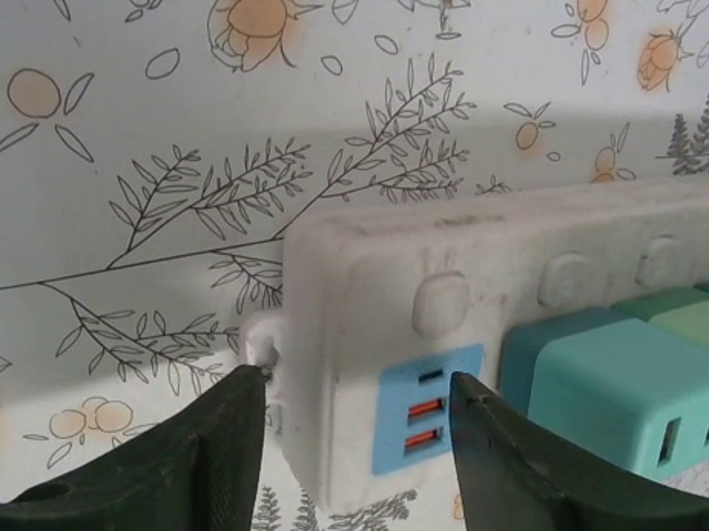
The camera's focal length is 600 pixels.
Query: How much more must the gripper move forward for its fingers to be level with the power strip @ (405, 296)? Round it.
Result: Looking down the gripper's axis, the fingertips are behind the power strip @ (405, 296) by 1 centimeter.
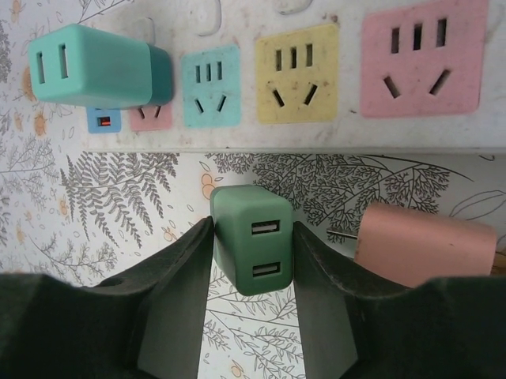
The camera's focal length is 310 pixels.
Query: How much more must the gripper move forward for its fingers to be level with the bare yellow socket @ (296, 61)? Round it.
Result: Looking down the gripper's axis, the fingertips are behind the bare yellow socket @ (296, 61) by 3 centimeters.
